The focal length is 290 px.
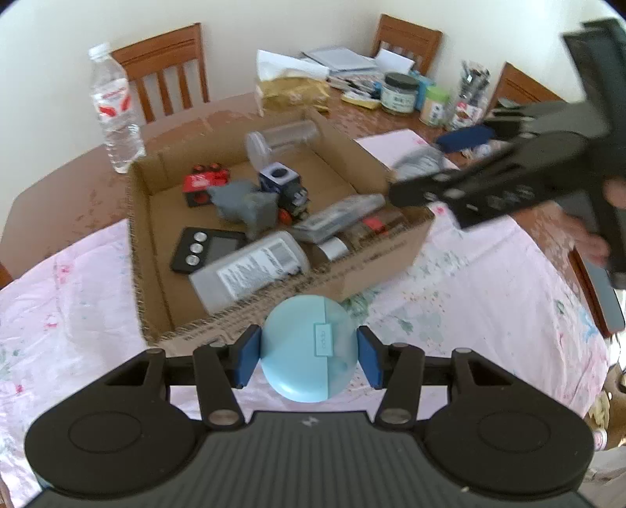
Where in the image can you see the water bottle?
(116, 110)

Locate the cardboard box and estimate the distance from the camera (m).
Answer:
(376, 270), 0.249 m

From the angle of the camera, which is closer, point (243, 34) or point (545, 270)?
point (545, 270)

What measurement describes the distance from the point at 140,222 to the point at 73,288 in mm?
132

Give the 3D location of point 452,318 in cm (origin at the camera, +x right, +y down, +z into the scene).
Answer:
(14.3, 5.7, 26.4)

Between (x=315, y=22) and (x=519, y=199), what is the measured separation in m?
1.434

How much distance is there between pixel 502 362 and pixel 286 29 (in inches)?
55.53

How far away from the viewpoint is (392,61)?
109.2cm

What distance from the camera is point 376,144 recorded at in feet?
1.437

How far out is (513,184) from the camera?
0.102 metres

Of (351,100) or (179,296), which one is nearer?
(179,296)

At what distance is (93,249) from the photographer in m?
0.294

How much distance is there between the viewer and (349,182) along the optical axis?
0.347m

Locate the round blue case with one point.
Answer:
[309, 348]

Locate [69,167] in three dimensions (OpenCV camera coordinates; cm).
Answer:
(-48.9, -19.3, 42.0)

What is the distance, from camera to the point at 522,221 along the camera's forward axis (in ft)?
1.170

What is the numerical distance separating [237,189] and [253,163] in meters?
0.089

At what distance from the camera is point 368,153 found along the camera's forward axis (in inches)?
11.47

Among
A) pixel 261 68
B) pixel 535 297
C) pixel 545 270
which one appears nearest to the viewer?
pixel 535 297

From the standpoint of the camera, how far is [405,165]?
192mm
